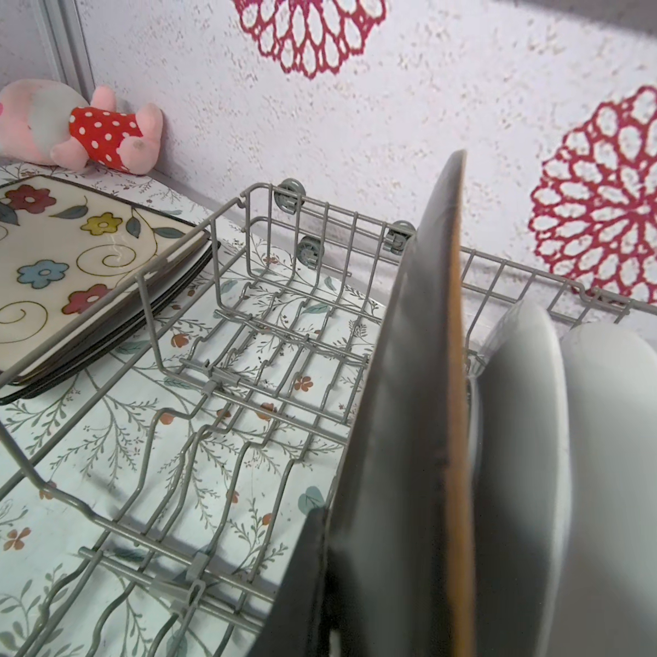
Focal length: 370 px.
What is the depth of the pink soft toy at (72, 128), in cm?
50.1
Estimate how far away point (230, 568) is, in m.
0.215
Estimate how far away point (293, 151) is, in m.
0.442
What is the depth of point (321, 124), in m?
0.408
